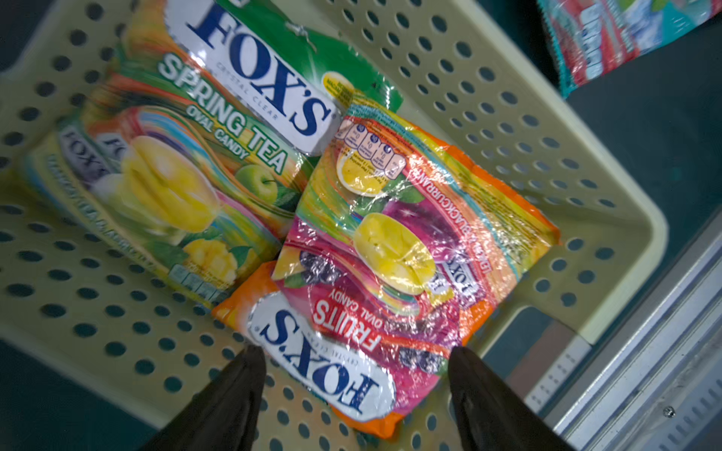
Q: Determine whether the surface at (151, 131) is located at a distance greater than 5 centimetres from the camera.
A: Yes.
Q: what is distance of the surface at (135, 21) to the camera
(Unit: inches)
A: Approx. 4.8 inches.
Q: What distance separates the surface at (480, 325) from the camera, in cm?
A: Approx. 14.8 centimetres.
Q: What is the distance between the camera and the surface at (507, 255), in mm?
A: Approx. 141 millimetres.
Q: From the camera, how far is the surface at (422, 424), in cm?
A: Approx. 15.6 centimetres.
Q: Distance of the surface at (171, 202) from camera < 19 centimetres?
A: Yes.
